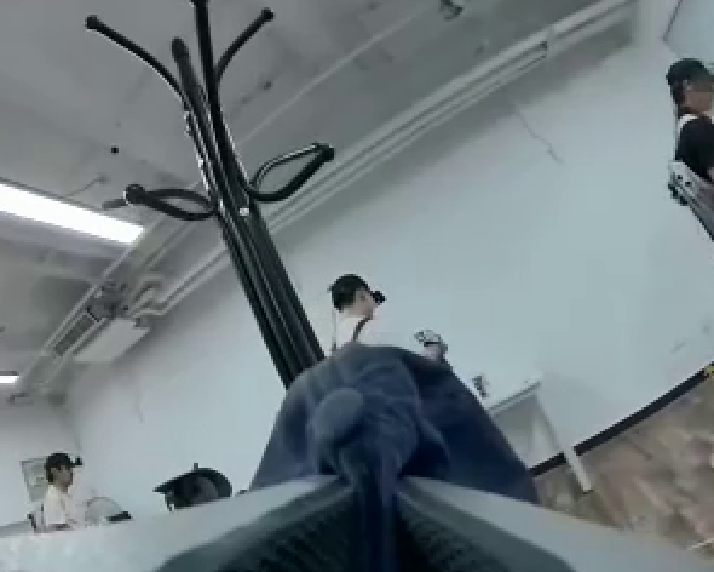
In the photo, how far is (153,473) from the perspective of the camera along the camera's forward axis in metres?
3.693

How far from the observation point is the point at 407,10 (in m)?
2.902

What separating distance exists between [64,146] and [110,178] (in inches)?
21.32

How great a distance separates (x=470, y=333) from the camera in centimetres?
278.6

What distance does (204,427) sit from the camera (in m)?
3.509

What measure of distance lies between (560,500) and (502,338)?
49.07 inches

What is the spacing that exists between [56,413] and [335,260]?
4.785 m

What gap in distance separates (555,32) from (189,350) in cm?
449.1

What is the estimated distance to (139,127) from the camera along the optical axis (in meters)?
2.690

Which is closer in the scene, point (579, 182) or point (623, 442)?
point (623, 442)

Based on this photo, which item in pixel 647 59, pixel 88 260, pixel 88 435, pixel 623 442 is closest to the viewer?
pixel 623 442

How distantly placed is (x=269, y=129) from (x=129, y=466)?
4230mm

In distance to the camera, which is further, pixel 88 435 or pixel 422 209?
pixel 88 435

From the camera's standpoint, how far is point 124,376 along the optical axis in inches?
160.22

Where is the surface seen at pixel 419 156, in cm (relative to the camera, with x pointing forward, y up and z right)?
(317.2, 117.6, 56.2)

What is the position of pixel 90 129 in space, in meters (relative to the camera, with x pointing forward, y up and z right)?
(2.450, 1.251, -2.126)

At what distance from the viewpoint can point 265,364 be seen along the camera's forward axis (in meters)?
3.351

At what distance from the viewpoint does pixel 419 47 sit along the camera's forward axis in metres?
2.816

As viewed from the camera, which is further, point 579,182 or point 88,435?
point 88,435

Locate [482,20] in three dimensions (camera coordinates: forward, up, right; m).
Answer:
(2.779, 2.407, 1.106)

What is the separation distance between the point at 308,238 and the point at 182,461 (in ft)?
9.095

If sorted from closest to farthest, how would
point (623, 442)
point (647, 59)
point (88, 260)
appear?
point (623, 442) → point (647, 59) → point (88, 260)

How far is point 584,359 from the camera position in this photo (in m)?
2.429
